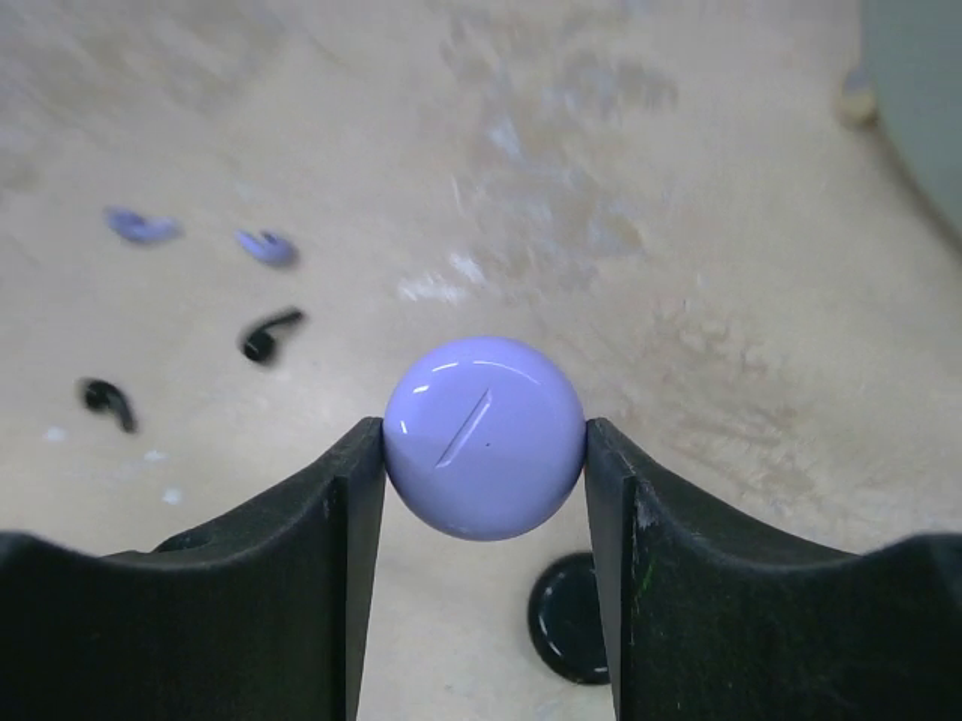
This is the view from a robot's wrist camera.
Is the round lavender charging case more than 7 centimetres wide, edge to edge? Reply YES or NO.
NO.
In this image, which is closer: the black earbud at 259,344 or the round lavender charging case? Answer in a sentence.
The round lavender charging case is closest.
